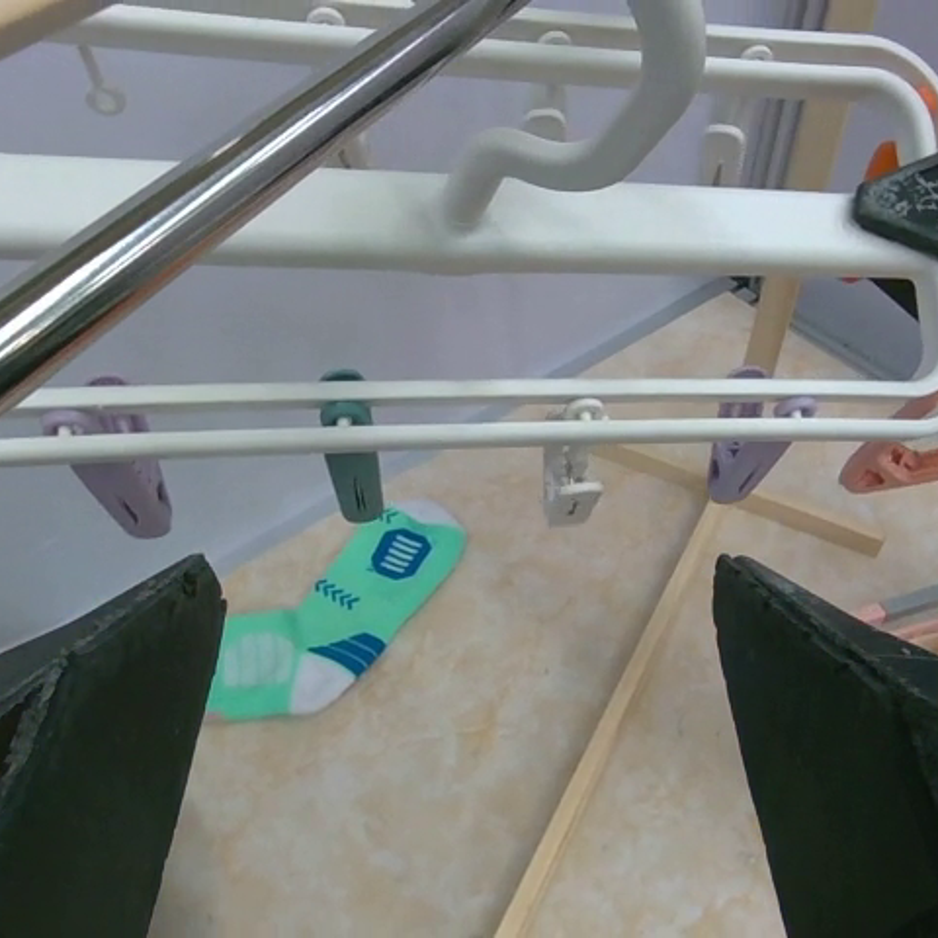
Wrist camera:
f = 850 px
(1) What is the lateral distance, with direction, from the gripper tips to the teal clip at (x=350, y=415) (mm)? Leave out the unit. Use signs: + is right.
Solution: -27
(2) What is the lateral distance, with direction, from the gripper tips to the purple clip at (x=126, y=483) (mm)? Leave out the unit. Positive means right.
Solution: -80
(3) What depth does the camera see the teal clip at (x=350, y=415) at (mm)? Leave out the unit.
Solution: 202
(4) Distance the end effector must still advance to draw even with the purple clip at (x=126, y=483) (mm)? Leave out the unit.
Solution: 44
